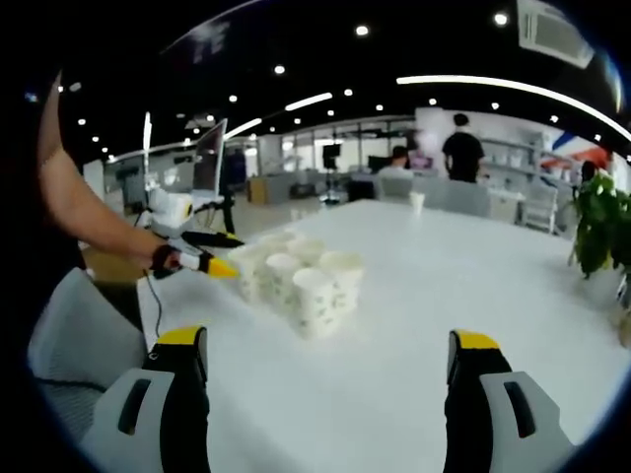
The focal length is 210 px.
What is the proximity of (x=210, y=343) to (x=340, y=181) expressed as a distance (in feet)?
17.523

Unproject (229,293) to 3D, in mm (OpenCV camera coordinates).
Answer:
(-188, 106, 371)

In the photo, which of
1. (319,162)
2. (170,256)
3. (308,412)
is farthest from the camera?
(319,162)

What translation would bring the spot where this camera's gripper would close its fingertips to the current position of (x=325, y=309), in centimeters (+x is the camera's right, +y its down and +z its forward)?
(-1.0, 3.6, 13.2)

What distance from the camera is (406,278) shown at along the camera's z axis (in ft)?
1.310

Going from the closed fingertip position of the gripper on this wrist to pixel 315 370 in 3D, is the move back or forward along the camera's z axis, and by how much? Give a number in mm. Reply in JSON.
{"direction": "forward", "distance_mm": 87}

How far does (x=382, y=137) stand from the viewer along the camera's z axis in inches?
193.78

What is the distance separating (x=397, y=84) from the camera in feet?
10.352

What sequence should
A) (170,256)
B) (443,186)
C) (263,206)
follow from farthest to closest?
(263,206), (443,186), (170,256)

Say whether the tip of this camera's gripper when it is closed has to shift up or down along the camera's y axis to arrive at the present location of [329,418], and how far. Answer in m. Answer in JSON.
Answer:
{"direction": "down", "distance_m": 0.124}

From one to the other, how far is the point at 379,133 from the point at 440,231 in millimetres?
5220

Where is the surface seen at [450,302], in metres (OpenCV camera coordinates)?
(0.222, 0.110, 0.308)

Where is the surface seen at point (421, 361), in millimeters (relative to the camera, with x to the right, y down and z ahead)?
(121, 153, 208)

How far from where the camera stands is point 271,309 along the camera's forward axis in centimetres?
32.7

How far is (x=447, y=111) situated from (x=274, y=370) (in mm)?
5205

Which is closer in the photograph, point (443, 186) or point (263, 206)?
point (443, 186)

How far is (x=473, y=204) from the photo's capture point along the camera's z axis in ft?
2.777

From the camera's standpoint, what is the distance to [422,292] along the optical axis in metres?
0.349

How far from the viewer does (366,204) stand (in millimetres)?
1099

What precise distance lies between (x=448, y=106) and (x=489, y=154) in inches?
54.90

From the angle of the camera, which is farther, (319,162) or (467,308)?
(319,162)

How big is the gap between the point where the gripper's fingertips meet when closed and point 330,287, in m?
0.134

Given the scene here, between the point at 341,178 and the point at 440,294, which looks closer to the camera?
the point at 440,294

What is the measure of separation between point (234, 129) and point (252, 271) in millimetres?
6241

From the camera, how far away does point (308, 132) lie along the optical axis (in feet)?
17.253

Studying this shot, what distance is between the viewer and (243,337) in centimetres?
26.3

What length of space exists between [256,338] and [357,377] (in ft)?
0.492
